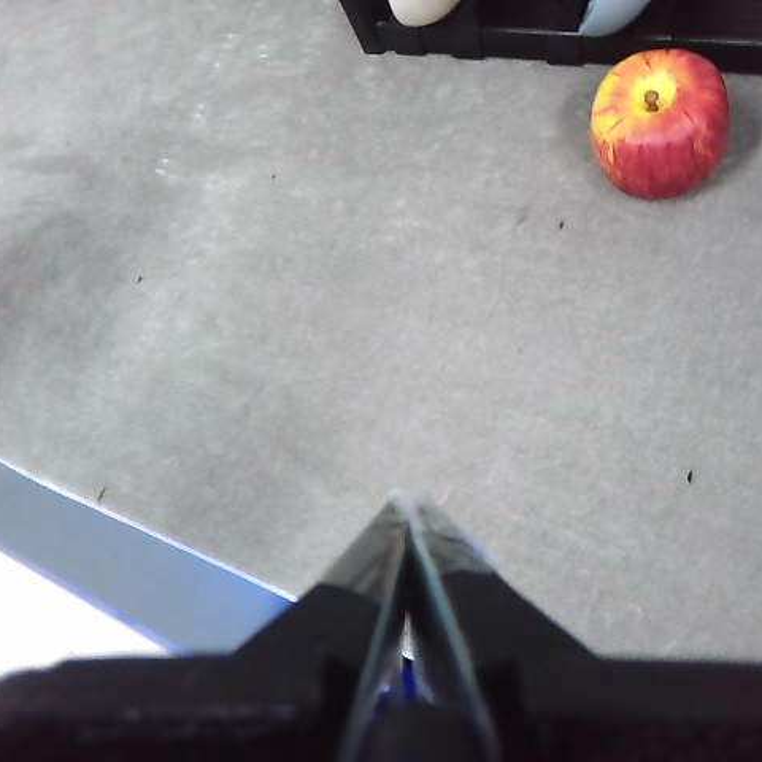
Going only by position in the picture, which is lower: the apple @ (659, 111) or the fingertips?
The fingertips
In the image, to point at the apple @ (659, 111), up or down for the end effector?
Up
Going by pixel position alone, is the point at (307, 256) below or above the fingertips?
Above
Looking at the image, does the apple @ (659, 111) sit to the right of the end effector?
Yes
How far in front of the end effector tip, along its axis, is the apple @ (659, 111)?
26.8 cm
